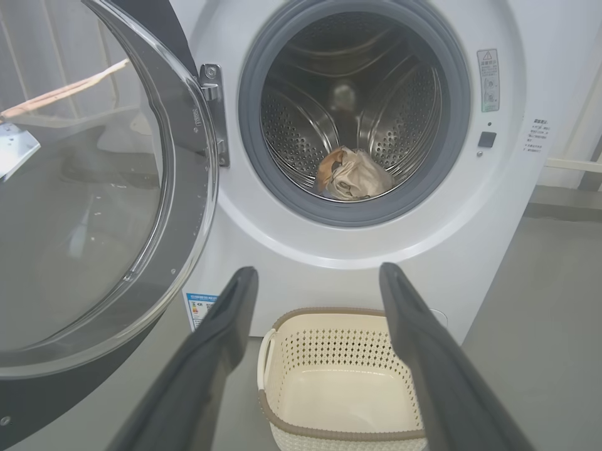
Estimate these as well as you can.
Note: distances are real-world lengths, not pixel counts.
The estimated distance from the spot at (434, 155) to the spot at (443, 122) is 1.9 in.
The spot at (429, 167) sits 17.8 in from the camera.
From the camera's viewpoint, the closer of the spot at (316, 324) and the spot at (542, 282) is the spot at (316, 324).
